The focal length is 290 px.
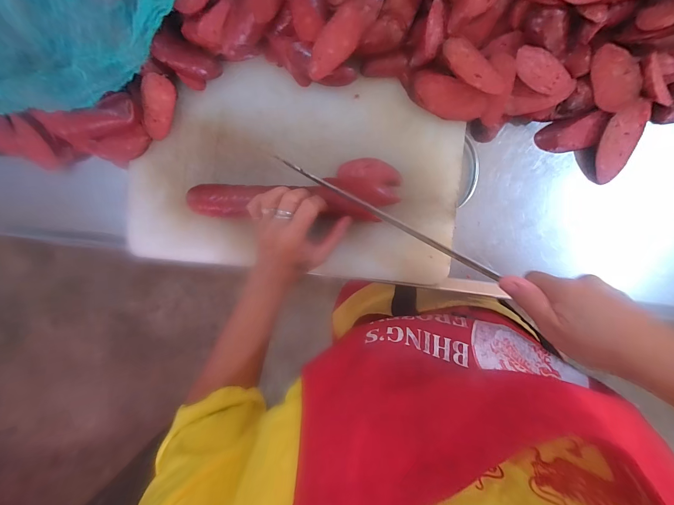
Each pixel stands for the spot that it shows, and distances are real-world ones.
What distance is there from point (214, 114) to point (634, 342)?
0.498 meters

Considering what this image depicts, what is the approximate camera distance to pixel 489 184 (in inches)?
14.99

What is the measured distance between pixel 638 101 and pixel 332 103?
341 mm

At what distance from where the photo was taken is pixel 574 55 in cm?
32.2

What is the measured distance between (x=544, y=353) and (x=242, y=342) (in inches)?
12.00

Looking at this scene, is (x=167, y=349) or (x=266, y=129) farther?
(x=167, y=349)

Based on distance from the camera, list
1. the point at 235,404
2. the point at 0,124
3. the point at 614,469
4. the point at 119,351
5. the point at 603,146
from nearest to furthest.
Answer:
the point at 614,469 → the point at 235,404 → the point at 603,146 → the point at 0,124 → the point at 119,351

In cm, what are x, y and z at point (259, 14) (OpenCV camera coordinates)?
(-8.8, -27.1, 33.4)

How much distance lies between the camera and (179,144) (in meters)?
0.404

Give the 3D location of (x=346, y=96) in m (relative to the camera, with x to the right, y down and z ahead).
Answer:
(0.012, -0.198, 0.374)

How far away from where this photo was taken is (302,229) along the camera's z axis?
1.026 ft

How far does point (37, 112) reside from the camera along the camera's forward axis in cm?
39.8

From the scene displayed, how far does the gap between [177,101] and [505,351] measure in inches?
19.03

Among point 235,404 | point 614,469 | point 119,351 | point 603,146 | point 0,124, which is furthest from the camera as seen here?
point 119,351

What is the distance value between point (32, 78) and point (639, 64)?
0.701 meters

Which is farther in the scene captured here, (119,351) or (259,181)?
(119,351)

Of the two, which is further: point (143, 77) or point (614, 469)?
point (143, 77)

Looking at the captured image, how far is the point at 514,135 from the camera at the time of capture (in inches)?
14.75

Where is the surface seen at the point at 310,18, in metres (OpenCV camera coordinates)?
(-0.029, -0.260, 0.327)

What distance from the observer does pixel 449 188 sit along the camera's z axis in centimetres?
36.4

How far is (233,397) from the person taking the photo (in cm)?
31.7

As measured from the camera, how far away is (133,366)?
1.450 metres

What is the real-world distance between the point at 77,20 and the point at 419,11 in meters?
0.394
